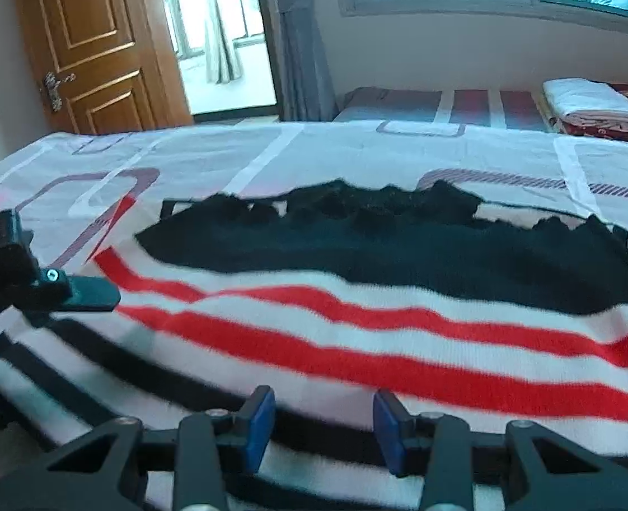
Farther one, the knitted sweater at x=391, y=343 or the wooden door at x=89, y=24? The wooden door.
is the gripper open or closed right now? it's open, with a gap between the two jaws.
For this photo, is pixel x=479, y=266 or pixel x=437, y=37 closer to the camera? Pixel x=479, y=266.
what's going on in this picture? a gripper is held over a striped knit garment spread out on a bed, with a wooden door and another bed in the background.
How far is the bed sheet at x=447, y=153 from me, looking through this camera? ~0.41 metres.
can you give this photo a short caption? striped knitwear laid out on a bed
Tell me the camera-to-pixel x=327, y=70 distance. ~1.83 metres.
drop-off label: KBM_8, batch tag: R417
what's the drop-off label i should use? the drop-off label is KBM_8.
